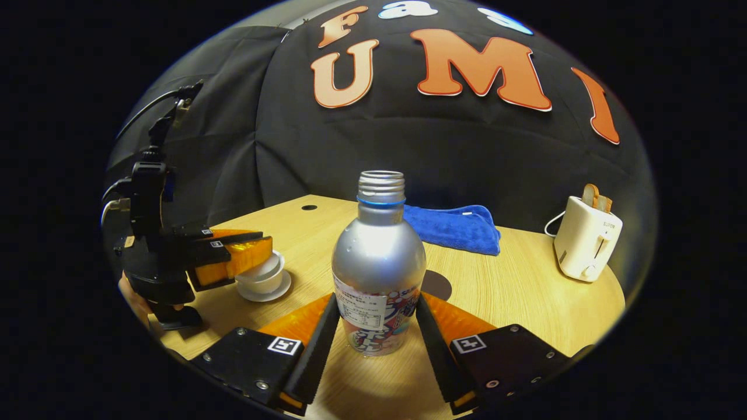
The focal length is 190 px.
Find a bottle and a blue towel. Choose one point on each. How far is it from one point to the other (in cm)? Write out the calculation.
Bottle: at (380, 251), depth ≈ 8.9 cm
Blue towel: at (447, 228), depth ≈ 40.8 cm
Difference across the image ≈ 16.5 cm
Depth difference = 40.8 - 8.9 = 31.9 cm
Total distance = √(difference across the image² + depth difference²) = √(16.5² + 31.9²) = 35.9 cm
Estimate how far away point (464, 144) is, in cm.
38.8
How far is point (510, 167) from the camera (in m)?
0.355
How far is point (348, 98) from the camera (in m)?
0.462
